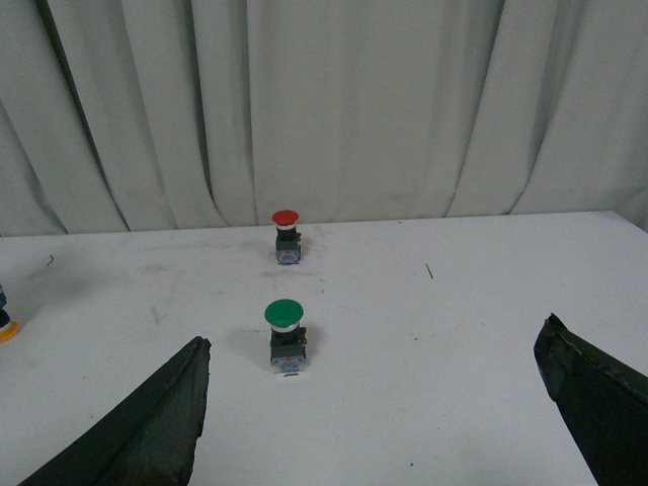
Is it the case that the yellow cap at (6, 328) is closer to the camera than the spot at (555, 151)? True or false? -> true
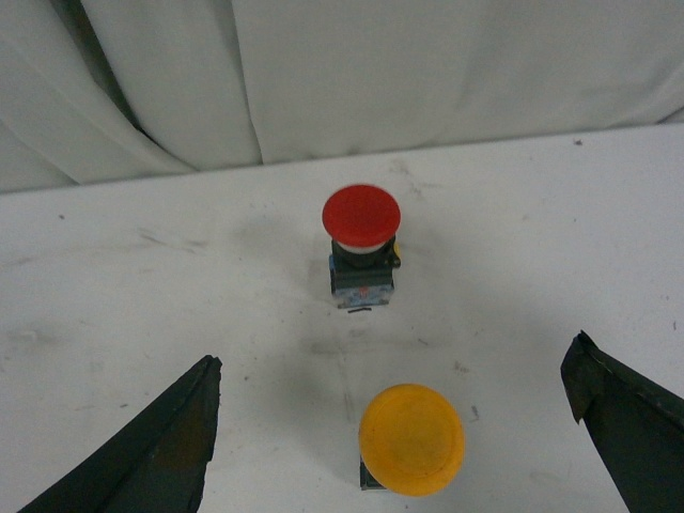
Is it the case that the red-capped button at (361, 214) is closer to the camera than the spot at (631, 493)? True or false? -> false
